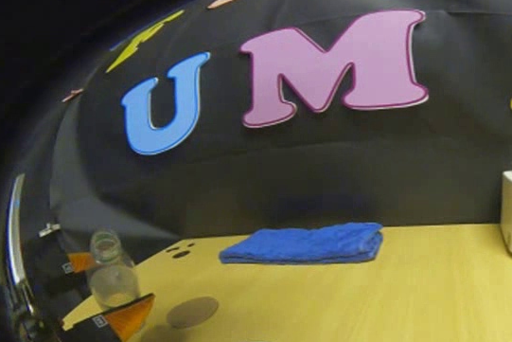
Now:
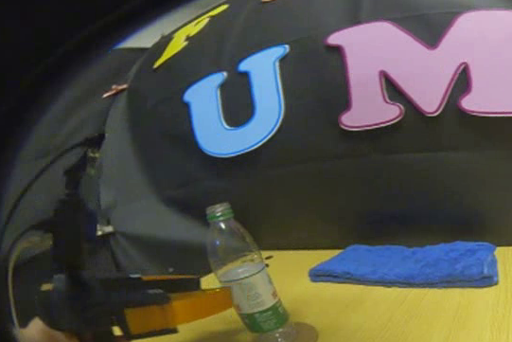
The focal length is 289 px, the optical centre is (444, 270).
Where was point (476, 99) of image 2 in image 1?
[358, 94]
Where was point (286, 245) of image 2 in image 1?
[204, 233]
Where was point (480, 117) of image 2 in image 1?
[361, 111]
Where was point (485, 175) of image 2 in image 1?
[366, 163]
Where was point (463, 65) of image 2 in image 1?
[349, 65]
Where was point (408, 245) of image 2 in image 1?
[304, 229]
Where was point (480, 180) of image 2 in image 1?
[361, 167]
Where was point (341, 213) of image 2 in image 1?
[249, 202]
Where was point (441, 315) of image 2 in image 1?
[315, 286]
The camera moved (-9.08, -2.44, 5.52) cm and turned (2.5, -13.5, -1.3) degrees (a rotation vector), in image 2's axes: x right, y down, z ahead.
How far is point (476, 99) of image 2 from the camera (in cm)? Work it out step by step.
In image 1: (358, 94)
Lens distortion: too large to triangulate
Estimated depth ≈ 35.6 cm
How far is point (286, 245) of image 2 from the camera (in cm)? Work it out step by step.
In image 1: (204, 233)
Lens distortion: too large to triangulate
Estimated depth ≈ 62.0 cm
